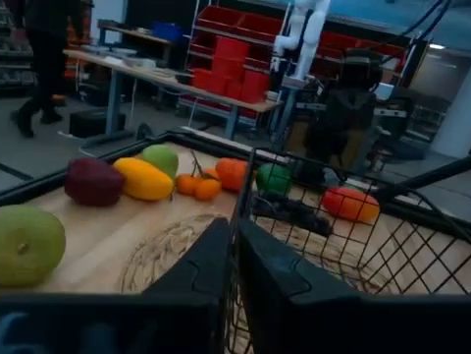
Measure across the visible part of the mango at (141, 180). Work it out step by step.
Real span ≈ 5.8 cm
Opposite edges: (133, 196), (150, 163)
Span in pixels = √((150 − 133)² + (196 − 163)²) = 37 px
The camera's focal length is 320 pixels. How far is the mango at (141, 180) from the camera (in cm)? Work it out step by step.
Depth = focal length × real span / span in pixels = 320 × 5.8 / 37 = 50.2 cm
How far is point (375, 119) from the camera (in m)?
0.530
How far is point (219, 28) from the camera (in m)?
4.215
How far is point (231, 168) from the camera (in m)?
0.599
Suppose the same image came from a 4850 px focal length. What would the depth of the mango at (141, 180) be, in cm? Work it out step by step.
Depth = focal length × real span / span in pixels = 4850 × 5.8 / 37 = 760.3 cm
